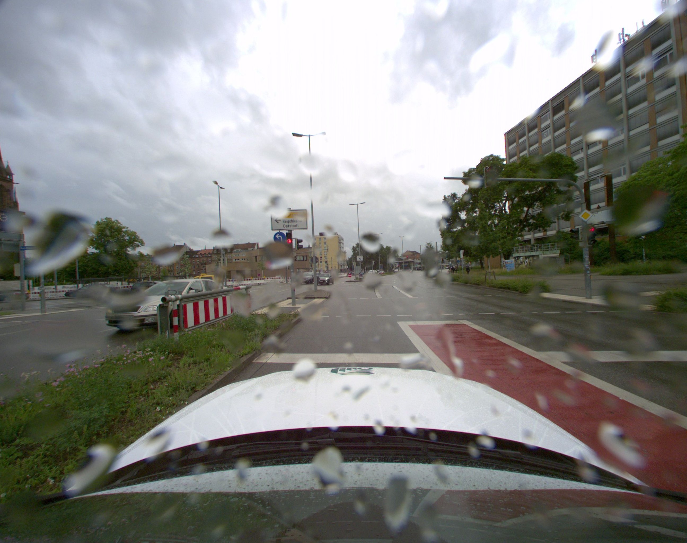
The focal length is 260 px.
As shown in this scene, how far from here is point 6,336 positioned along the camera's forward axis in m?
7.37

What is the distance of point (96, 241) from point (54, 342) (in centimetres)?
9165

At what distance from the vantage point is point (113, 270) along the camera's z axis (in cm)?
7783

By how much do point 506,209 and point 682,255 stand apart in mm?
21669

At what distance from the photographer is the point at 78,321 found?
9519 mm

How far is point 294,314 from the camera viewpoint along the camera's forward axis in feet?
28.7

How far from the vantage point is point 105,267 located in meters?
72.8

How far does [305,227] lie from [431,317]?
23.1 ft

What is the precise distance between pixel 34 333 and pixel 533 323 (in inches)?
560

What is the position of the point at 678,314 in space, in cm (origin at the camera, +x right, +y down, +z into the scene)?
(953, 127, 741)

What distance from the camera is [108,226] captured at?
238ft

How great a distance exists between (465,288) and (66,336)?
2127cm

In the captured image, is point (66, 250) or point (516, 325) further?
point (66, 250)

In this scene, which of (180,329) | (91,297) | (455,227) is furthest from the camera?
(455,227)

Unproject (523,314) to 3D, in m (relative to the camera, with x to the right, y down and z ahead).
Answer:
(5.63, 1.41, 8.26)

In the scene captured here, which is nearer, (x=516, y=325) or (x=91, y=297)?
(x=516, y=325)

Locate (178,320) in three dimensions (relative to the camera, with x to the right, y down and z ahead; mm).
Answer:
(-3453, 1024, 5234)

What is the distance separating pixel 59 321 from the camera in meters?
9.80

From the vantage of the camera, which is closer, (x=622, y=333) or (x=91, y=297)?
(x=622, y=333)

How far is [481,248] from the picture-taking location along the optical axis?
20.6 metres

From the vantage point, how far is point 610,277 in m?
19.1

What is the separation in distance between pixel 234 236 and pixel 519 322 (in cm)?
1115

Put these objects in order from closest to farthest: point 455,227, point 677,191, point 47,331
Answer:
point 47,331
point 677,191
point 455,227
